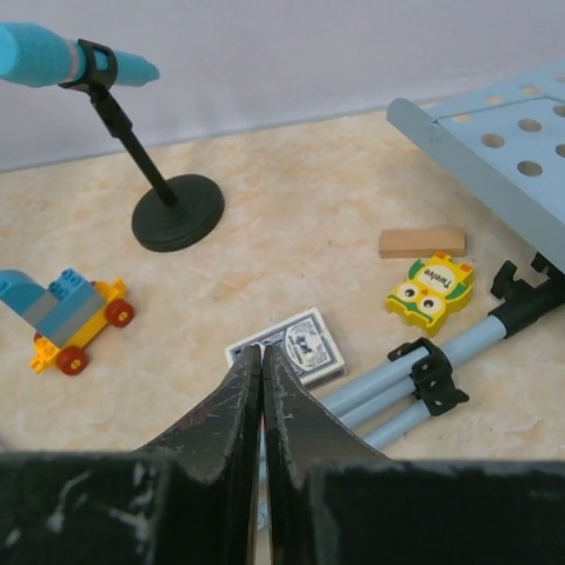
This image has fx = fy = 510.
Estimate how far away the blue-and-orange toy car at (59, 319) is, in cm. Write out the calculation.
Actual size ≈ 8.9 cm
Edge pixels: (59, 277), (61, 371)
Size in pixels = √((61 - 59)² + (371 - 277)²) = 94 px
Distance = focal length · actual size / size in pixels = 510 · 8.9 / 94 = 48.3 cm
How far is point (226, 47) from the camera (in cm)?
60.9
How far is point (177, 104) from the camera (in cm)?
67.8
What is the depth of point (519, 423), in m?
0.36
